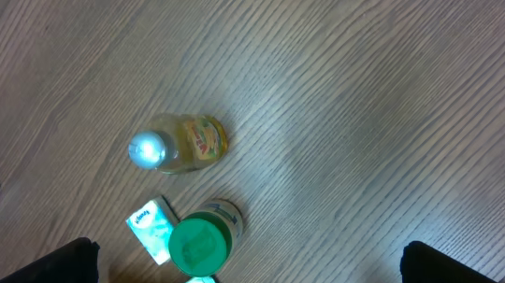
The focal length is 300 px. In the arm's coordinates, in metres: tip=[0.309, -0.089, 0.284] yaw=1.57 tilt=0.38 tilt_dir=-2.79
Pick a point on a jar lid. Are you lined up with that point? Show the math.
Jar lid: pixel (198, 252)
Going straight down, the gripper lands at: (290, 155)
Offset right in the picture ~ -0.093 m
Offset up in the picture ~ -0.099 m
Picture right, in the arm's axes = (cos(yaw), sin(yaw)) = (cos(1.57), sin(1.57)) = (0.001, 1.000)
Picture up, in the arm's axes = (-sin(yaw), cos(yaw)) = (-1.000, 0.001)
Move = offset right * picture right + offset up * picture up = -0.093 * (0.001, 1.000) + (-0.099) * (-1.000, 0.001) = (0.099, -0.093) m
Goal = tip + move = (0.309, -0.089) + (0.099, -0.093) = (0.408, -0.182) m
Distance to move = sqrt(0.099**2 + (-0.093)**2) = 0.136 m
Lined up (within 0.02 m)? 0.136 >= 0.02, so no
